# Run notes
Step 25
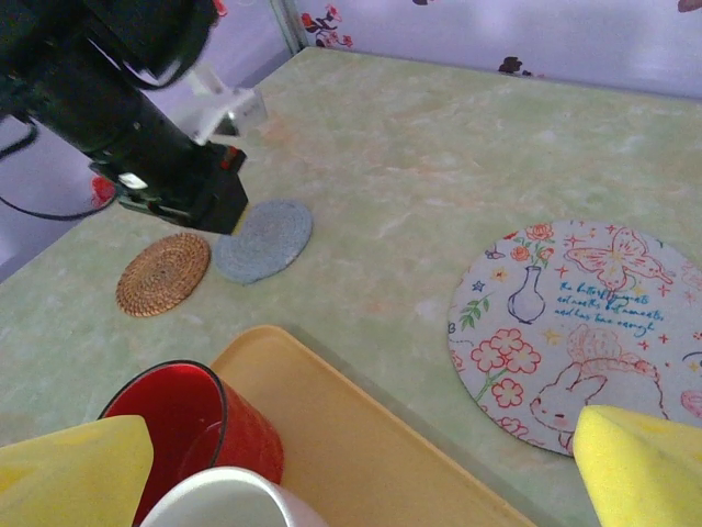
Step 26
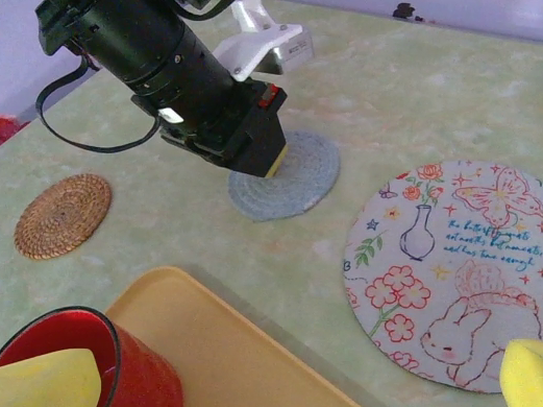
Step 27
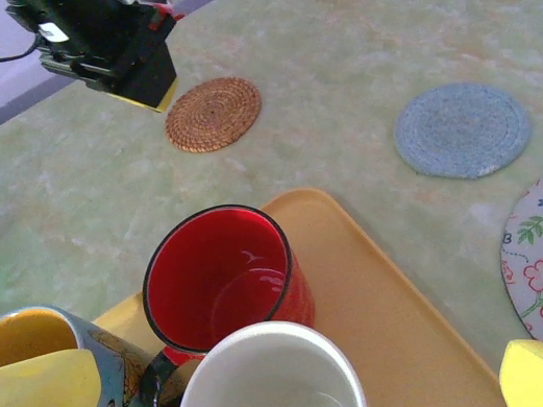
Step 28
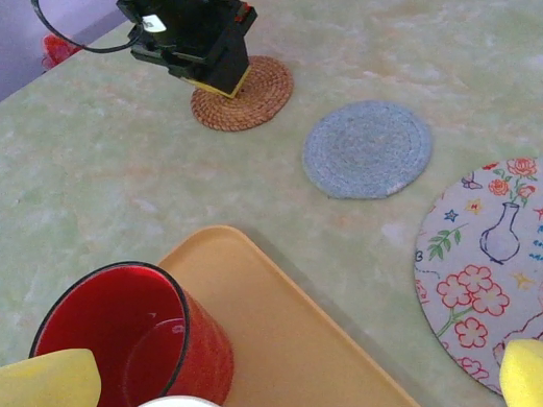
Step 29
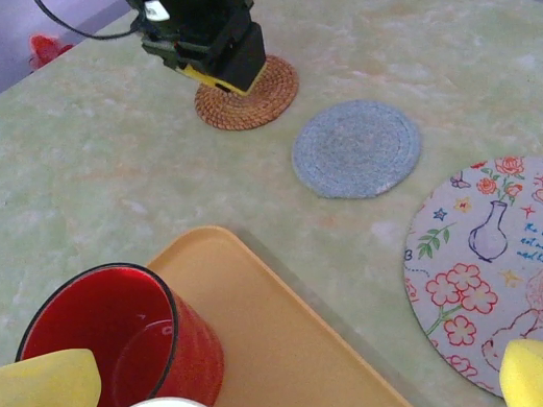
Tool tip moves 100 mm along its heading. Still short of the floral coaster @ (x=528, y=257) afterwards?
Yes.
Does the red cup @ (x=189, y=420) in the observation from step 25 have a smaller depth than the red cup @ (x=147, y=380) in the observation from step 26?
No.
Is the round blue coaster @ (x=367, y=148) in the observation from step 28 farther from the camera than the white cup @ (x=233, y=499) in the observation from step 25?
Yes.
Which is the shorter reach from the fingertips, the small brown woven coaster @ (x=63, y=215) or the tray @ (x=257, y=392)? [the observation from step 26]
tray
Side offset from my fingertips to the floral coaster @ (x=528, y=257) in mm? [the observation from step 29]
right 159
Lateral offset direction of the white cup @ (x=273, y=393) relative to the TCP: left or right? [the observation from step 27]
left
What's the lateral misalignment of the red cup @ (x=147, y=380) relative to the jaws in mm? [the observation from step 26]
left 85
